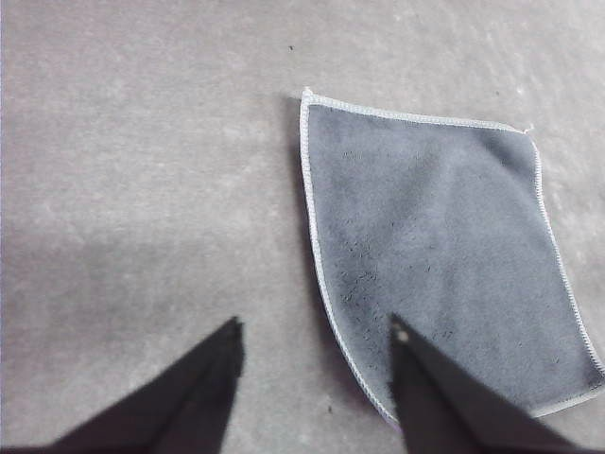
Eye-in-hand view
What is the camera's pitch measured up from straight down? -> 34°
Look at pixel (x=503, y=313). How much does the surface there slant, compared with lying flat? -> 2°
